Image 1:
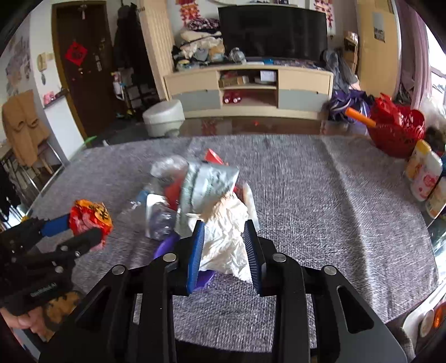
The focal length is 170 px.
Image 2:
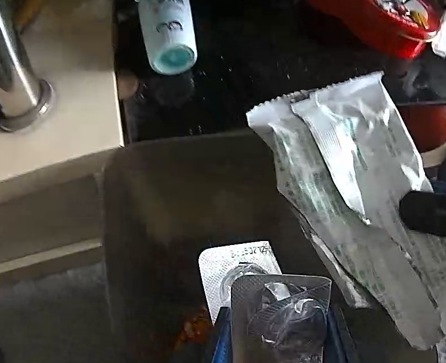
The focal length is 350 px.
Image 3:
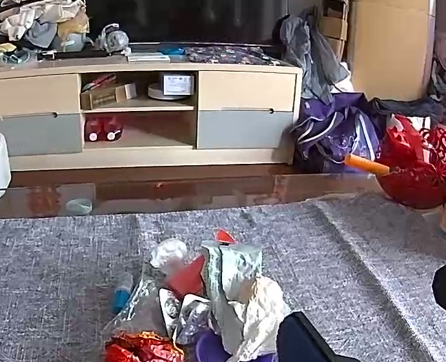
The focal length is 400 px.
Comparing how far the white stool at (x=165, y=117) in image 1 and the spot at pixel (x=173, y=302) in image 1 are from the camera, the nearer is the spot at pixel (x=173, y=302) in image 1.
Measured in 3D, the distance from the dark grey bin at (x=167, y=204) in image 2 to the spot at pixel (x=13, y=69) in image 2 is 146 mm.
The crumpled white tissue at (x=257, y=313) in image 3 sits 378 mm from the camera.
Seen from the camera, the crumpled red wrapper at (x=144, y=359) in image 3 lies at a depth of 323 mm.
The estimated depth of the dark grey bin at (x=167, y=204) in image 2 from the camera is 207 mm.
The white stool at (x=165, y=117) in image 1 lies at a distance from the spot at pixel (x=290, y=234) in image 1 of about 1191 mm.
